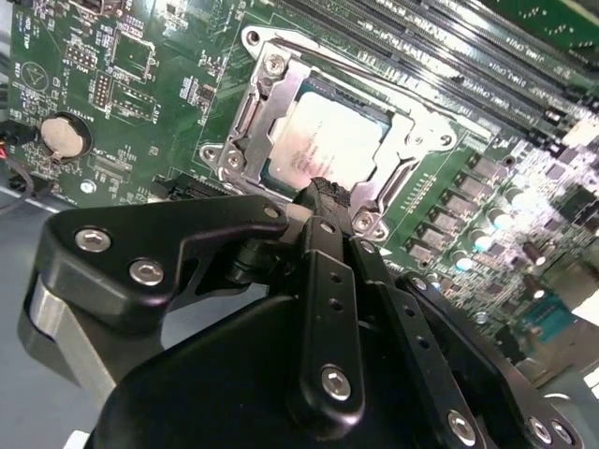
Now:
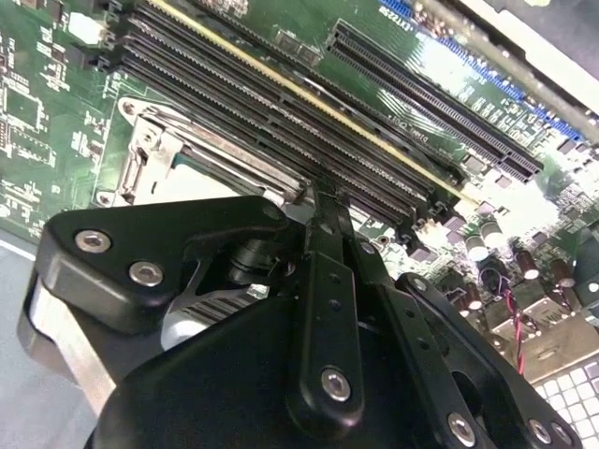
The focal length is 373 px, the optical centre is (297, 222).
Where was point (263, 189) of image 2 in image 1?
[391, 113]
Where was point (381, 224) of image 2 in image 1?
[509, 143]
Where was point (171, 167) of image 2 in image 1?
[295, 99]
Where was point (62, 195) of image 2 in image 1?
[159, 156]
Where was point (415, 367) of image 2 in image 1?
on the gripper
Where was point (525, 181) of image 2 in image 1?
out of view
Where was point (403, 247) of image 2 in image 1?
[532, 166]
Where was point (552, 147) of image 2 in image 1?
out of view
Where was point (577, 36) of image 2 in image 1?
out of view
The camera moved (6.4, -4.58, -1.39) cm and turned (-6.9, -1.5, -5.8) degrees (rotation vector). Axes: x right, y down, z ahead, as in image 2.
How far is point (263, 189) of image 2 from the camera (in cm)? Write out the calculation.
Same point in image 1: (391, 113)
Lens distortion: small
Without the rotation = (391, 113) rotated by (6.9, 1.5, 5.8) degrees = (419, 73)
Parallax in x = 419 − 263 = 156 px
Pixels from centre = 419 − 297 = 122 px
Depth = (focal length × move right − pixels from centre × move ahead) ÷ parallax = (373 × 6.4 − 122 × (-1.39)) ÷ 156 = (2387.2 − (-169.58)) ÷ 156 = 2556.78 ÷ 156 = 16.4 cm
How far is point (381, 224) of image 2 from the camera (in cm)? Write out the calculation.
Same point in image 1: (509, 143)
Lens distortion: small
Without the rotation = (509, 143) rotated by (6.9, 1.5, 5.8) degrees = (538, 117)
Parallax in x = 538 − 381 = 157 px
Pixels from centre = 538 − 297 = 241 px
Depth = (focal length × move right − pixels from centre × move ahead) ÷ parallax = (373 × 6.4 − 241 × (-1.39)) ÷ 157 = (2387.2 − (-334.99)) ÷ 157 = 2722.19 ÷ 157 = 17.3 cm
